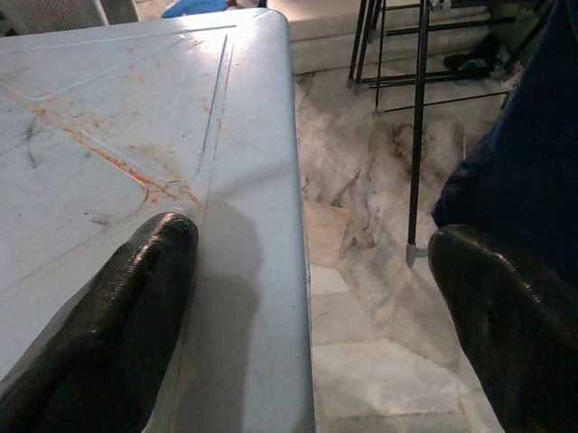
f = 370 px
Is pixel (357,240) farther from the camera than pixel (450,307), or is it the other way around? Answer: Pixel (357,240).
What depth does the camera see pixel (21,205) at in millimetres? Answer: About 127 mm.
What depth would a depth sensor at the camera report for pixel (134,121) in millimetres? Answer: About 154 mm.
